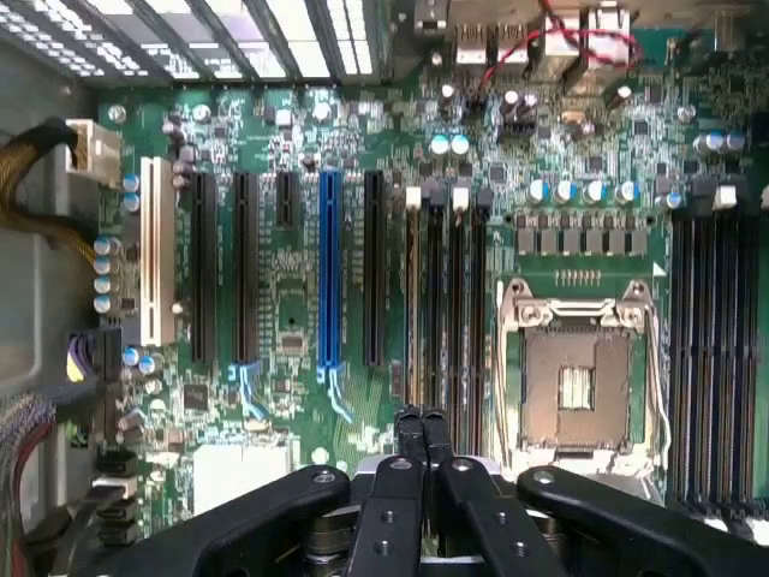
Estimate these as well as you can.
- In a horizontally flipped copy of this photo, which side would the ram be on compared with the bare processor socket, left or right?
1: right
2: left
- 1
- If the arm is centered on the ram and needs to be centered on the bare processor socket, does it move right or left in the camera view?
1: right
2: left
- 1
